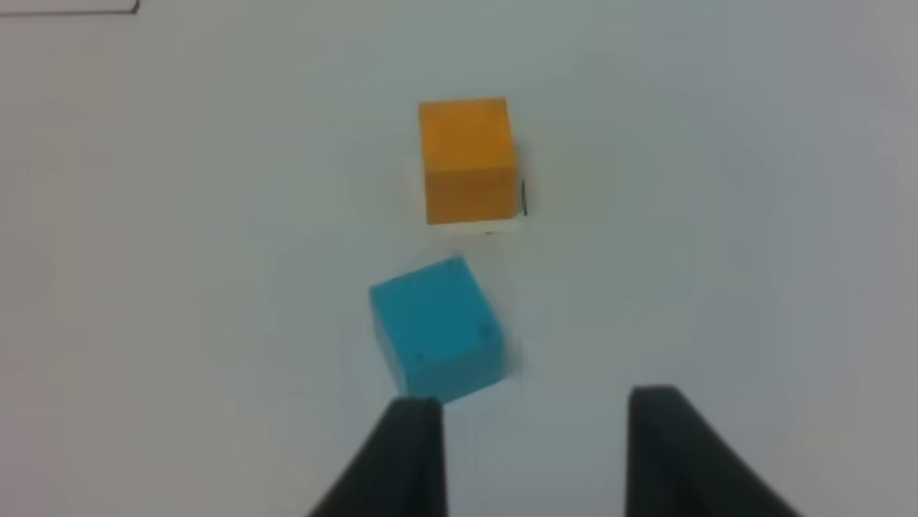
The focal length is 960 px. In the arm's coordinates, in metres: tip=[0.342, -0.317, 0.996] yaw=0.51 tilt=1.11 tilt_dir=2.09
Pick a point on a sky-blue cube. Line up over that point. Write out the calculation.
Sky-blue cube: pixel (436, 324)
Spot straight below the gripper: below the picture
Offset right in the picture ≈ -0.019 m
Offset up in the picture ≈ 0.150 m
Picture right, in the arm's axes = (cos(yaw), sin(yaw)) = (cos(0.51), sin(0.51)) = (0.873, 0.488)
Picture up, in the arm's axes = (-sin(yaw), cos(yaw)) = (-0.488, 0.873)
Move = offset right × picture right + offset up × picture up = -0.019 × (0.873, 0.488) + 0.150 × (-0.488, 0.873) = (-0.090, 0.122) m
Goal = tip + move = (0.342, -0.317) + (-0.090, 0.122) = (0.252, -0.195) m
Distance to move = √((-0.090)² + 0.122²) = 0.152 m
Lined up already (within 0.02 m)? 0.152 ≥ 0.02, so no
